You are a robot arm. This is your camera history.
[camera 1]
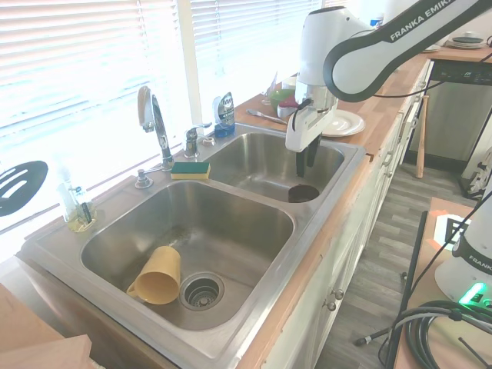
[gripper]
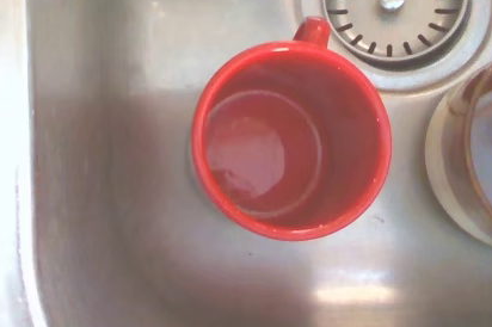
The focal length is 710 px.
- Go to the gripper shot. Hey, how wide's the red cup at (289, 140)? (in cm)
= 9.5
